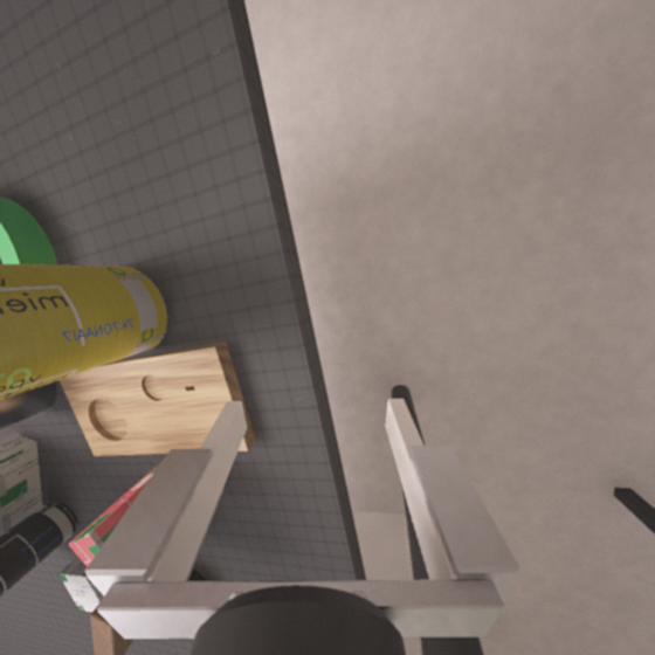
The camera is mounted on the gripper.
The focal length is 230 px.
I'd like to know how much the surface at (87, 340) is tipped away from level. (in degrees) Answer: 90 deg
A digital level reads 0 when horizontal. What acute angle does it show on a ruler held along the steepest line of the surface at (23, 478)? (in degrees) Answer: 90 deg
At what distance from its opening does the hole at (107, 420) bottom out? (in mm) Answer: 6 mm
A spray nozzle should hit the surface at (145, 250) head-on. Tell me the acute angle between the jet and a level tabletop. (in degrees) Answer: 90 deg
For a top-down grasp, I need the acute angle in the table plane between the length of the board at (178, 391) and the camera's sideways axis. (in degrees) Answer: 12 deg
